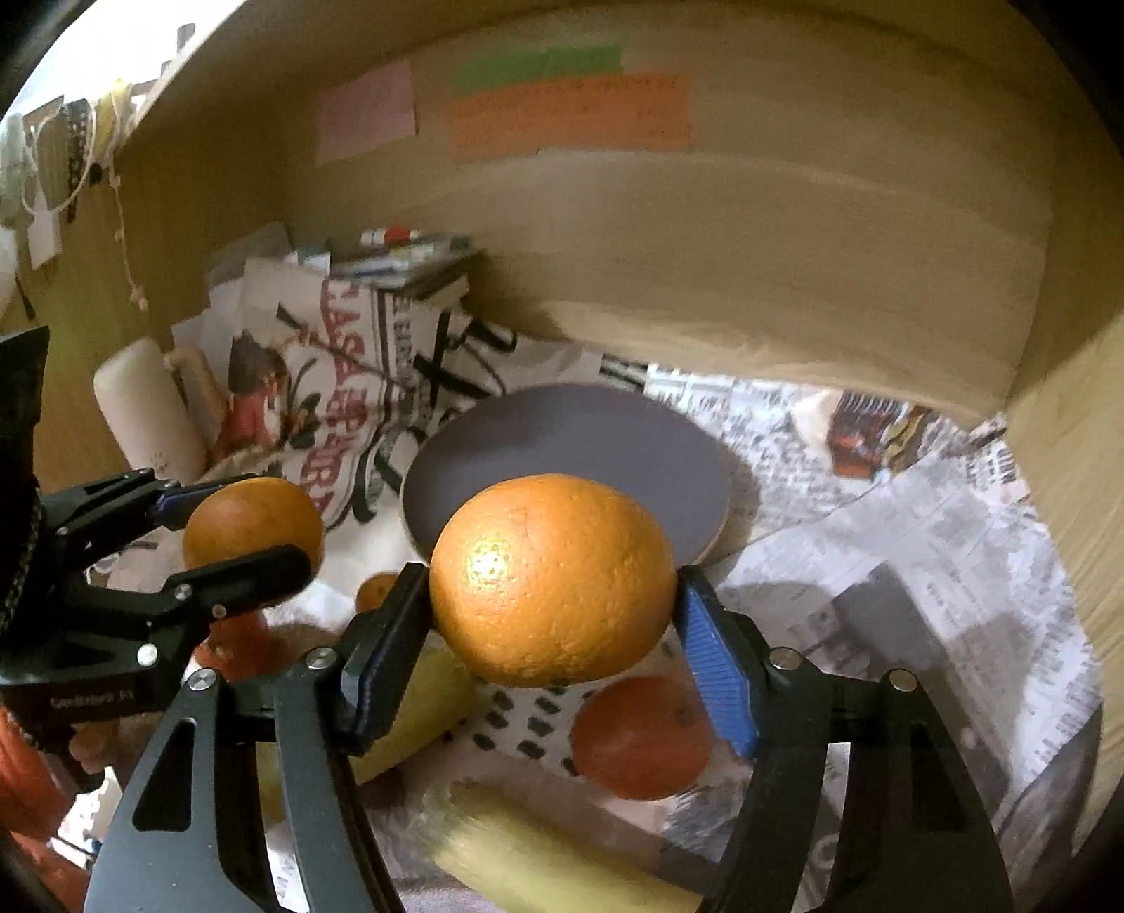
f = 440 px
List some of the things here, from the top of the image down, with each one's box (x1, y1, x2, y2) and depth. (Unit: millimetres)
orange sticky note: [446, 74, 691, 160]; 229 mm
printed fabric bag: [215, 259, 622, 598]; 333 mm
dark gray plate: [401, 384, 732, 566]; 287 mm
red tomato: [194, 610, 288, 682]; 150 mm
yellow corn cob: [257, 648, 476, 825]; 146 mm

